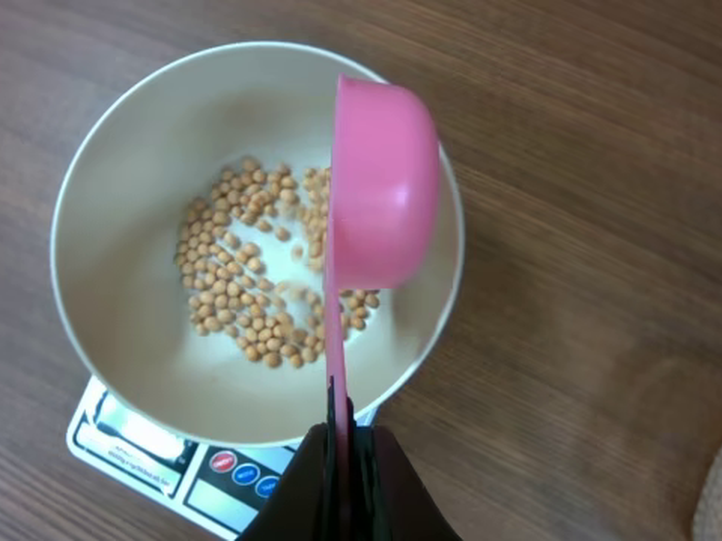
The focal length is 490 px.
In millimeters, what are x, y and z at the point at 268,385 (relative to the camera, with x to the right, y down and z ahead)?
(-45, 56, 235)

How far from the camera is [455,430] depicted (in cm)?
27.8

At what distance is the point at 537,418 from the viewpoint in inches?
10.94

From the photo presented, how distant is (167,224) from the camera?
250 millimetres

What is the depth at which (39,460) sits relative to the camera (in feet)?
0.924

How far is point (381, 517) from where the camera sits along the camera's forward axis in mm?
64

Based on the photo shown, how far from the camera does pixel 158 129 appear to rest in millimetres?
223

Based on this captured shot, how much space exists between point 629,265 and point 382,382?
0.608 feet

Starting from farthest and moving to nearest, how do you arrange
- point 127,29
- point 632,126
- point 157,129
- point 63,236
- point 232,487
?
point 127,29
point 632,126
point 232,487
point 157,129
point 63,236

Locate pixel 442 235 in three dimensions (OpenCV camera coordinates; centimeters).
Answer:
(3.4, -1.5, 20.5)

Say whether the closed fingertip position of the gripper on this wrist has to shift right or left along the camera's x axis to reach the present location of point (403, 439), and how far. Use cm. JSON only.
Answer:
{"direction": "right", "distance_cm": 2.6}

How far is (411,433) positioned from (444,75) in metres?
0.222

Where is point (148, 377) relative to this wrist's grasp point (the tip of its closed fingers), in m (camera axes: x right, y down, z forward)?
(-0.090, 0.012, 0.113)

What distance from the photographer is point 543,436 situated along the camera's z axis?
0.276 metres

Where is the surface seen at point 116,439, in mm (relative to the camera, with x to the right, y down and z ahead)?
(-136, 94, 267)

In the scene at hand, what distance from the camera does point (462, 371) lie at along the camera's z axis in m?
0.283

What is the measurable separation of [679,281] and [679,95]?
11.8 cm

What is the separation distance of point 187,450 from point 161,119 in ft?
0.567

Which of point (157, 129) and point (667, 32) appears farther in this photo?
point (667, 32)

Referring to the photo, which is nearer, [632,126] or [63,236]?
[63,236]

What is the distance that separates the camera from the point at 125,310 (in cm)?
22.4

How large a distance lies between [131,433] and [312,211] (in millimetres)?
159

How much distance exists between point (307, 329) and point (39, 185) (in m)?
0.211

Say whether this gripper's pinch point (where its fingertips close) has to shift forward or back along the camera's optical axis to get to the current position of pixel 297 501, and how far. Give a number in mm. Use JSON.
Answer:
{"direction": "back", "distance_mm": 31}

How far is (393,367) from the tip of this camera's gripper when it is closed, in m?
0.104

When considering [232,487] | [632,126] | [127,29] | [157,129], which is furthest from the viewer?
[127,29]

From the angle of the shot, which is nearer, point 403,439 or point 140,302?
point 140,302
